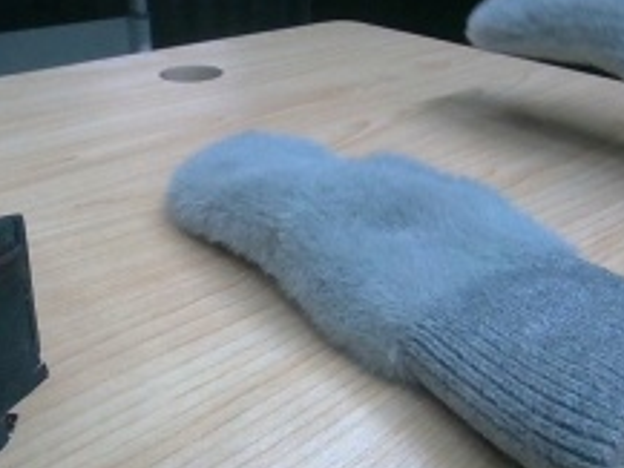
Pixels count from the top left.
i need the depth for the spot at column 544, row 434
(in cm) 14.7 centimetres
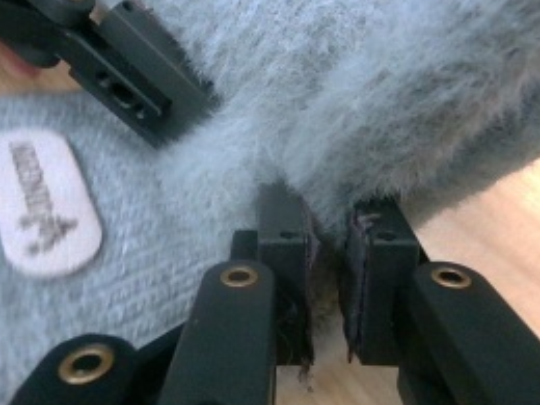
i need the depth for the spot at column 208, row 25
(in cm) 9.5 centimetres
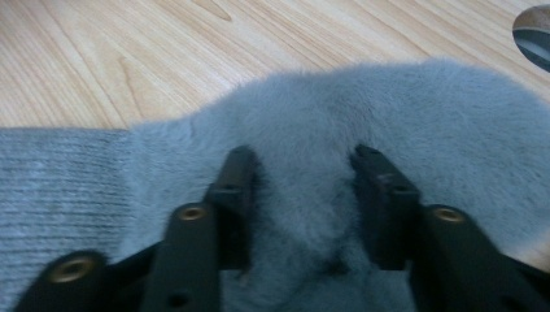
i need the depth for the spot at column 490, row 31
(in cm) 15.1 centimetres
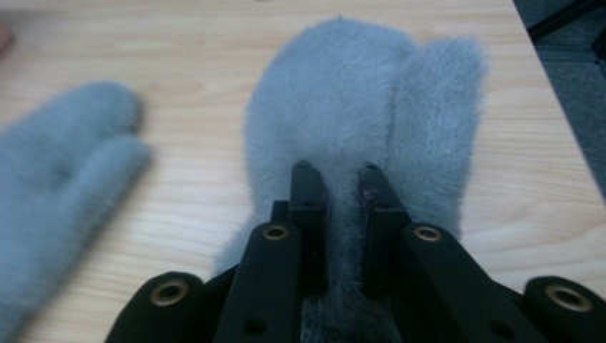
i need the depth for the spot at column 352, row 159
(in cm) 10.3 centimetres
